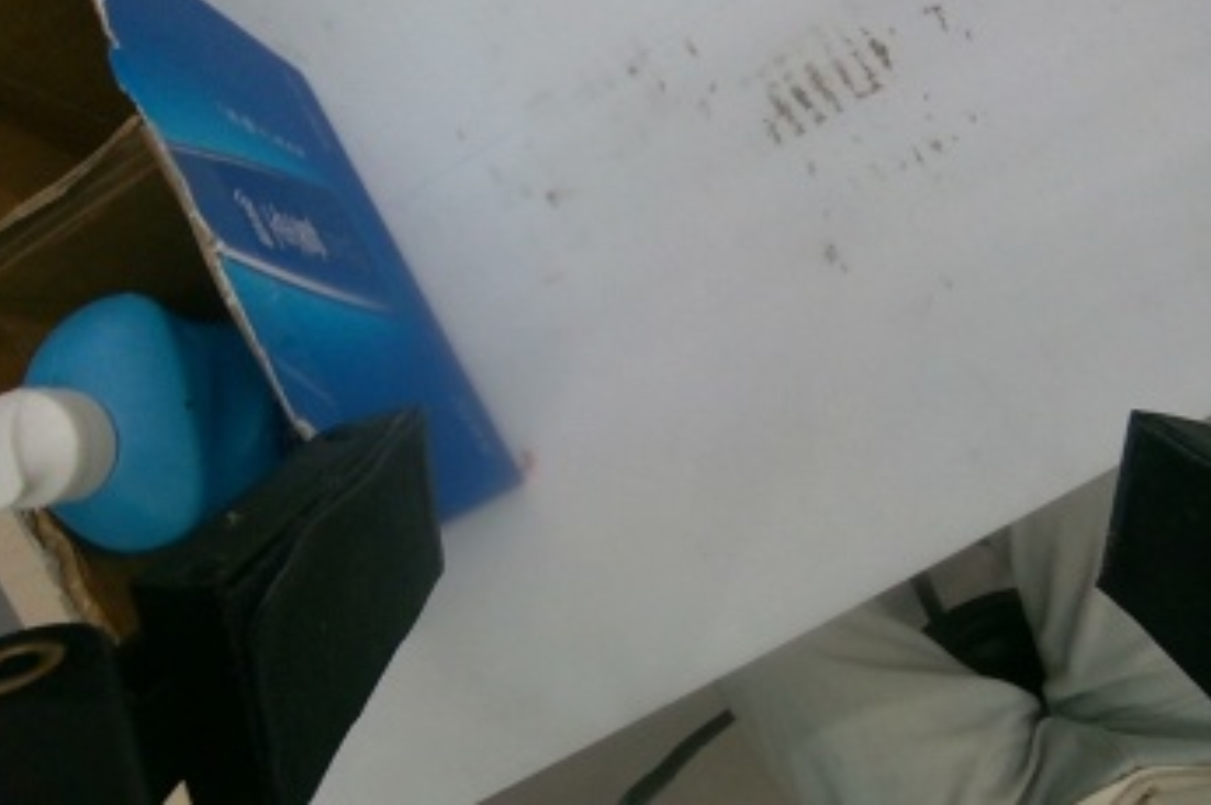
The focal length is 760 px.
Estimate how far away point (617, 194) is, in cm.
38.7
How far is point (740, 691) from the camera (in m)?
0.537
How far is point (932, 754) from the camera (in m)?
0.515
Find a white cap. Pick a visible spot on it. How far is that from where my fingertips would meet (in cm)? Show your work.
Where the fingertips would meet: pixel (758, 436), depth ~ 11.4 cm
White cap: pixel (29, 442), depth ~ 19.9 cm
Forward = object depth - fingertip depth = 19.9 - 11.4 = 8.5 cm
Right of the fingertips ~ -18.5 cm
Down from the fingertips ~ 0.8 cm
Total distance = sqrt(forward**2 + right**2 + down**2) = sqrt(8.5**2 + (-18.5)**2 + 0.8**2) = 20.4 cm
